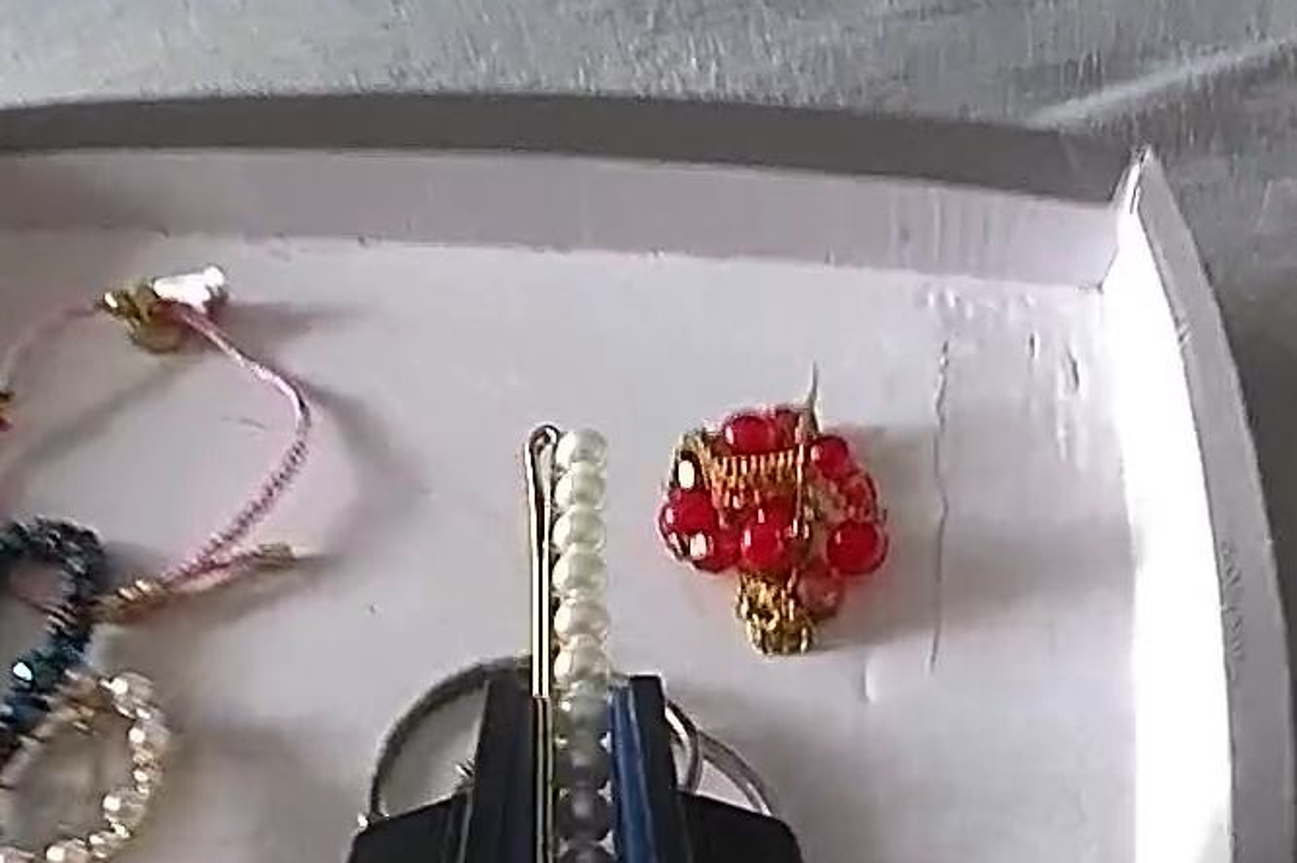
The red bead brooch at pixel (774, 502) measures 3 centimeters across.
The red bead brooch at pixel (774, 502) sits 18 centimeters from the camera.
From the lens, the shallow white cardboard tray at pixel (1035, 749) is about 16 centimeters away.
